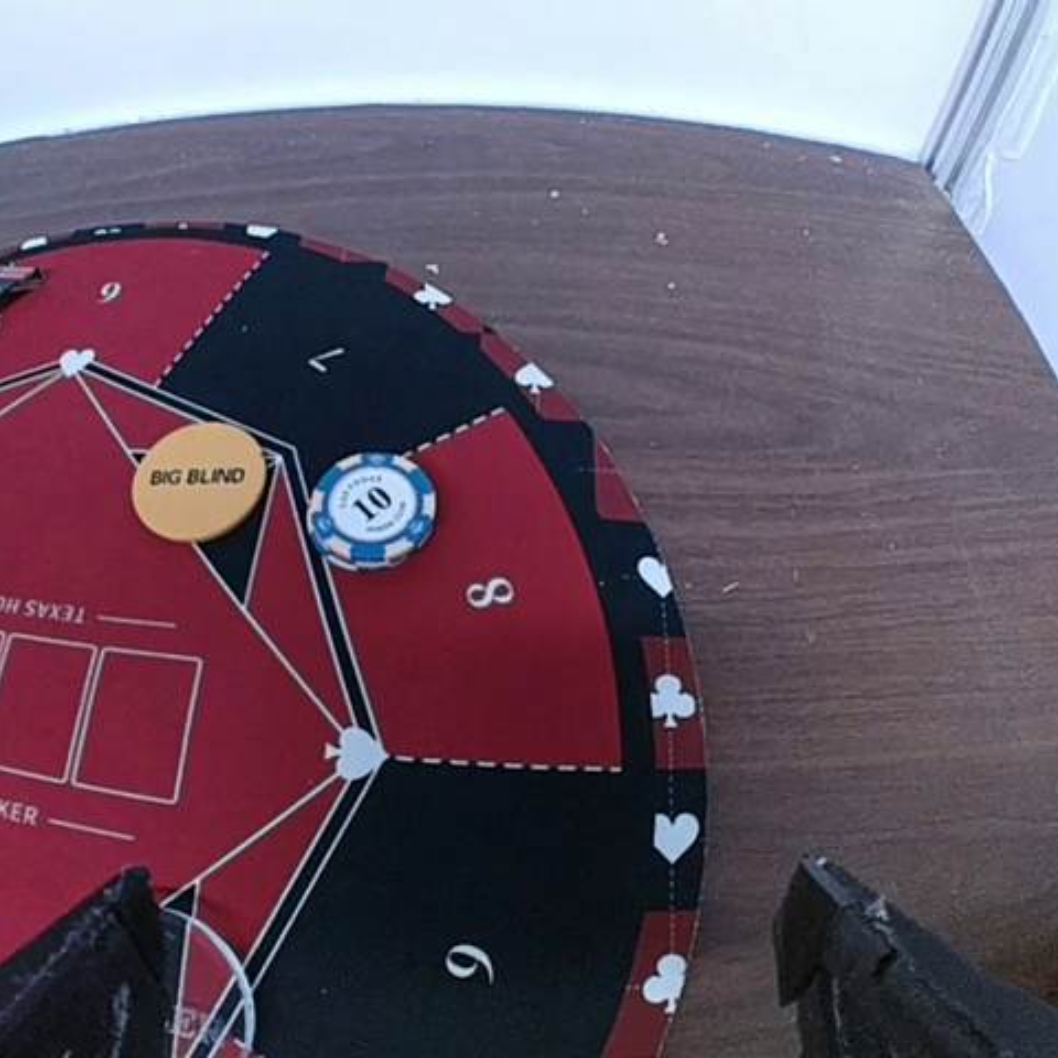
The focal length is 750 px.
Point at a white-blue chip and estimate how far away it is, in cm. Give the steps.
Position in the image: (375, 501)
Edges: (309, 511), (435, 511)
Size in the image = 435 - 309 = 126 px
Physical size: about 4.0 cm
Distance from the camera = focal length * physical size / size in the image = 750 * 4.0 / 126 = 23.8 cm
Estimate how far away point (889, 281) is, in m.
0.332
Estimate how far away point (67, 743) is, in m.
0.201
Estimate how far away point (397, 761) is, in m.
0.204
